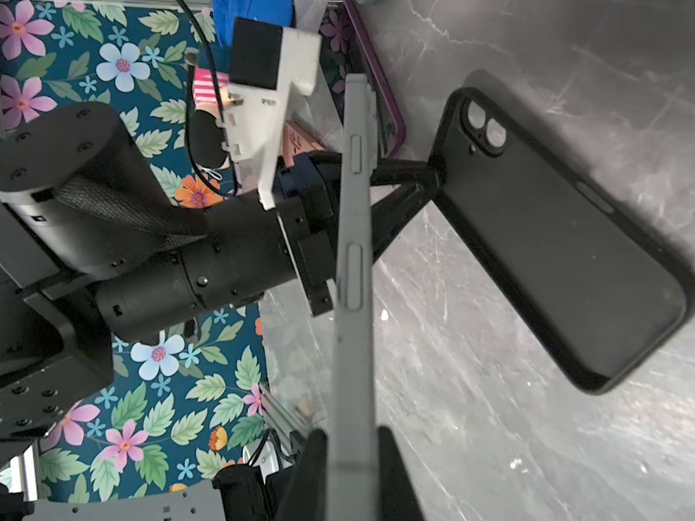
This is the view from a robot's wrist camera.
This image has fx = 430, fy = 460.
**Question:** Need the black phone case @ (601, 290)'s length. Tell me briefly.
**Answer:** I make the black phone case @ (601, 290) about 15.8 centimetres.

